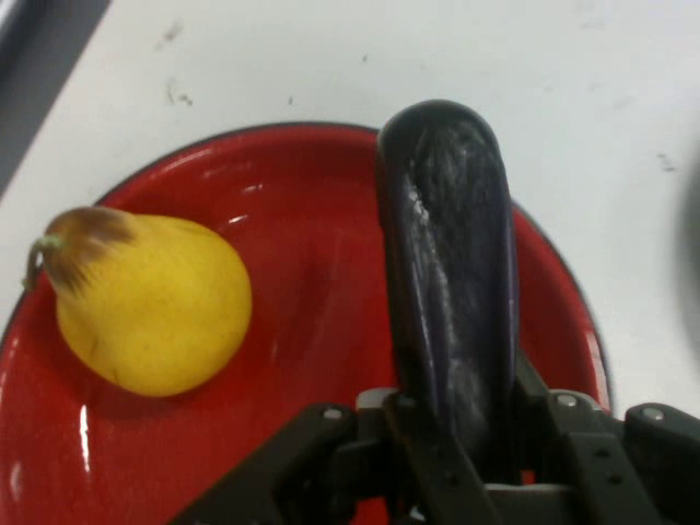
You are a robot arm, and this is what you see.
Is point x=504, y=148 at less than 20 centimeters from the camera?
no
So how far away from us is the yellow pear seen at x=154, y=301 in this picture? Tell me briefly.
The yellow pear seen at x=154, y=301 sits 25.6 centimeters from the camera.
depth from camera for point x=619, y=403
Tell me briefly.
From where the picture was taken, point x=619, y=403 is about 28.4 centimeters away.
